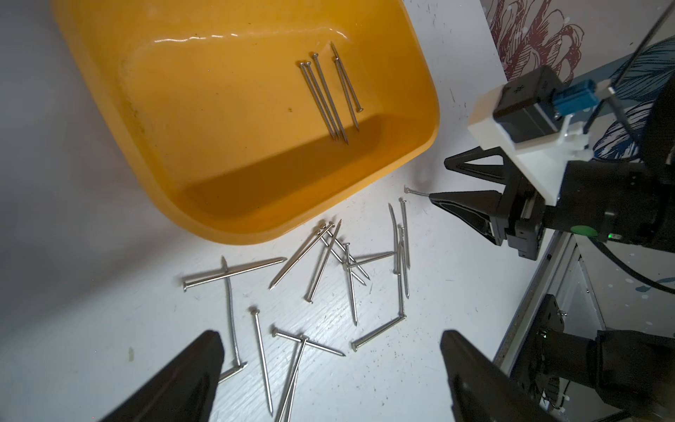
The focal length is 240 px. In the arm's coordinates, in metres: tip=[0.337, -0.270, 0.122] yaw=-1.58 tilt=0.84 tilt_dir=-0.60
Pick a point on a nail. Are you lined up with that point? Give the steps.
Nail: pixel (272, 261)
Spot straight below the gripper: (261, 300)
Error right in the picture ≈ 0.007 m
Error up in the picture ≈ 0.028 m
Picture right, in the arm's axes = (cos(yaw), sin(yaw)) = (cos(-1.58), sin(-1.58)) = (-0.009, -1.000)
Picture up, in the arm's axes = (-sin(yaw), cos(yaw)) = (1.000, -0.009)
Move = error right * picture right + error up * picture up = 0.007 * (-0.009, -1.000) + 0.028 * (1.000, -0.009) = (0.028, -0.007) m
Goal = tip + move = (0.337, -0.270) + (0.028, -0.007) = (0.365, -0.277) m
Length of the move = sqrt(0.028^2 + (-0.007)^2) = 0.029 m
Lined up (within 0.02 m)? 0.029 >= 0.02, so no
